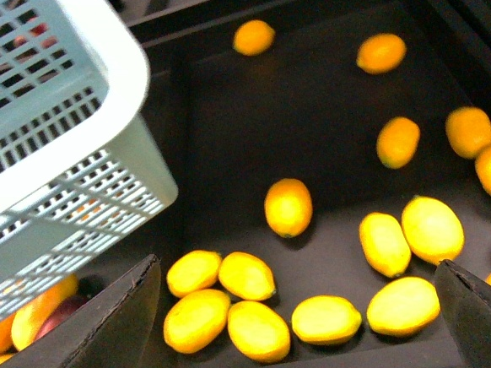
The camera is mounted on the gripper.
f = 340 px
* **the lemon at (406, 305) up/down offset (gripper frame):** 7.2 inches down.
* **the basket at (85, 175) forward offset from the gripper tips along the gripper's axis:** 3.7 inches.
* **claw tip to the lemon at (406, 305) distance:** 10.5 inches.
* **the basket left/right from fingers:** 4.5 inches to the left.
